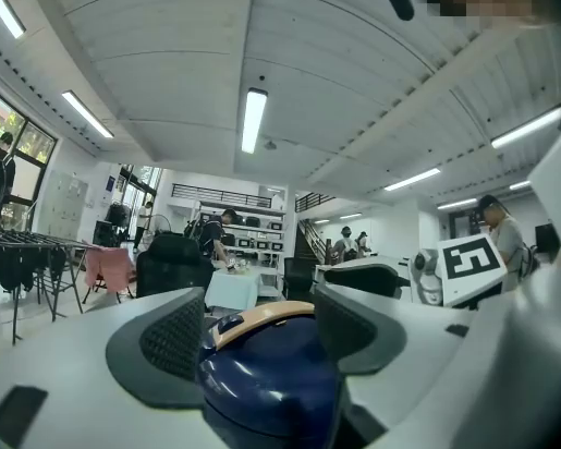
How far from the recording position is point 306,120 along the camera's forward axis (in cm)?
202.8

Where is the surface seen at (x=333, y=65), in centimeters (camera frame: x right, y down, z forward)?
(57.0, -153.1, 117.4)

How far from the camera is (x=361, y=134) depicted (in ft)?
7.176

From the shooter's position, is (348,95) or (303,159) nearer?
(348,95)

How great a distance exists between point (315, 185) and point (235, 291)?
310.9 cm

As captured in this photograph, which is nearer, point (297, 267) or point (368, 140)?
point (368, 140)

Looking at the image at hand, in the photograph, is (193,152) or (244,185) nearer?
(193,152)

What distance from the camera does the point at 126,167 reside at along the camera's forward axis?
3.756 meters

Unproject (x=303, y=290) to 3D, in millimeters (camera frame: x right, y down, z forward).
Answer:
(373, 1053, 2557)

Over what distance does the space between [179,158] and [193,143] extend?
0.886 m

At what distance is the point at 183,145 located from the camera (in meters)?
2.638

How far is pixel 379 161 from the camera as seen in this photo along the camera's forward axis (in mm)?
2836

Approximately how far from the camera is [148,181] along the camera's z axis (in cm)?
457.6

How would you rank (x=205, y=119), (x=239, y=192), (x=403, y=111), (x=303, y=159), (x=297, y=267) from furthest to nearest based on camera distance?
(x=239, y=192) > (x=303, y=159) > (x=297, y=267) > (x=205, y=119) > (x=403, y=111)

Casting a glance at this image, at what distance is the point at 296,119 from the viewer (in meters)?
2.018

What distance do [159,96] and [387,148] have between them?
3552 millimetres

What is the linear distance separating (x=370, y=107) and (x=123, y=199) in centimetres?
659.1

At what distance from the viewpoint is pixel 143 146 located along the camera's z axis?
2331 millimetres

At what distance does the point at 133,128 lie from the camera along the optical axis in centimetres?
188.4

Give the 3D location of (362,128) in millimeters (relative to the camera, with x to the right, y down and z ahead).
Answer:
(1217, -1368, 2052)

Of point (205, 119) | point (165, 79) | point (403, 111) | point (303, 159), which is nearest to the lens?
point (165, 79)

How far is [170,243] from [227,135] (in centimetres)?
218.9

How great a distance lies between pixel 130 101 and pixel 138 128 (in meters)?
0.670
